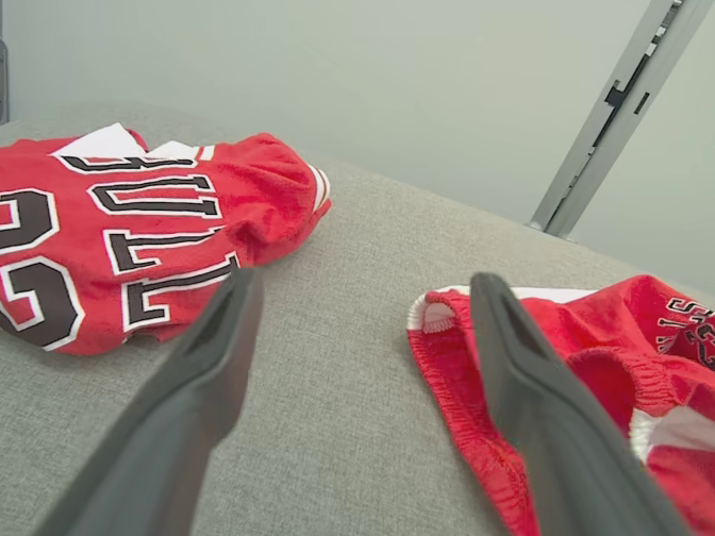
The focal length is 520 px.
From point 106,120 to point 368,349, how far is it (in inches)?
13.24

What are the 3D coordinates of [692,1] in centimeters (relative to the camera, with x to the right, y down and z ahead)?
(47.7, -38.1, 72.3)

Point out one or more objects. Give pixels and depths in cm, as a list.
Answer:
- garment (691, 404): 23.0 cm
- jersey (95, 224): 23.9 cm

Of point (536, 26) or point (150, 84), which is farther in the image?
point (150, 84)

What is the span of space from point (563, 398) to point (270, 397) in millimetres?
194

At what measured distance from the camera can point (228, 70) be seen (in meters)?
0.85

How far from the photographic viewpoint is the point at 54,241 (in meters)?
0.23

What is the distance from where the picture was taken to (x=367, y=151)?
892 mm

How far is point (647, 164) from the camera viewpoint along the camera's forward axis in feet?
2.77

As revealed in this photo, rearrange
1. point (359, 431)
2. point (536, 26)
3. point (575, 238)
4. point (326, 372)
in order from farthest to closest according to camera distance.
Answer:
point (575, 238)
point (536, 26)
point (326, 372)
point (359, 431)

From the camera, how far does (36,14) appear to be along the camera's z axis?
828mm

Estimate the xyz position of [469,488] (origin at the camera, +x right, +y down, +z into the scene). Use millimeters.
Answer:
(53, 103, 244)

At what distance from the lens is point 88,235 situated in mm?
235

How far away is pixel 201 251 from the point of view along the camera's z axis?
0.25 metres

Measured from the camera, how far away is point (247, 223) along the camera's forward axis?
0.28 m

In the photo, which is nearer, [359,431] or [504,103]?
[359,431]

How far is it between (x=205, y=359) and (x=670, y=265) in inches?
40.27

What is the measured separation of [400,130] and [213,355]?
832 mm
